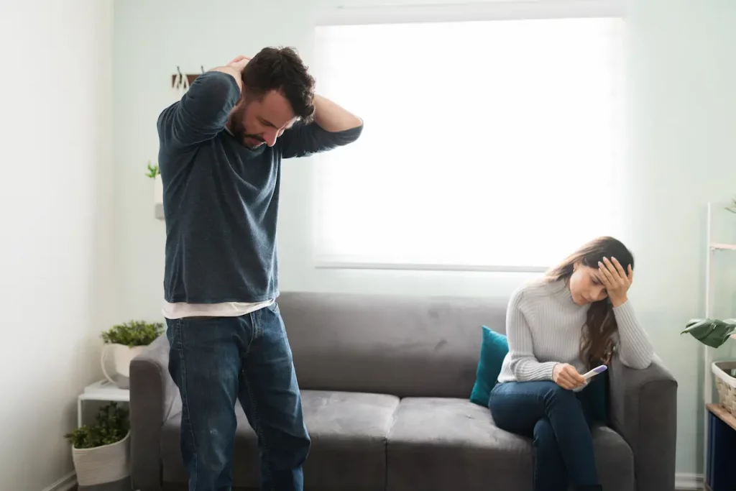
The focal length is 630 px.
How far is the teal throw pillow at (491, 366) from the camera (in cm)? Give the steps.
Opposite edges: (496, 331), (483, 406)
Physical size ≈ 29.7 cm
Apparent size = √((496 − 483)² + (406 − 331)²) = 76 px
Depth = focal length × physical size ÷ apparent size = 630 × 29.7 ÷ 76 = 246.2 cm
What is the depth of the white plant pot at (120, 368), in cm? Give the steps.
Opposite edges: (102, 346), (146, 346)
Physical size ≈ 18.9 cm
Apparent size = 146 − 102 = 44 px
Depth = focal length × physical size ÷ apparent size = 630 × 18.9 ÷ 44 = 270.6 cm
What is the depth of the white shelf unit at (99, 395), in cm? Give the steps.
Opposite edges: (76, 416), (129, 390)
Physical size ≈ 24.7 cm
Apparent size = √((129 − 76)² + (416 − 390)²) = 59 px
Depth = focal length × physical size ÷ apparent size = 630 × 24.7 ÷ 59 = 263.7 cm
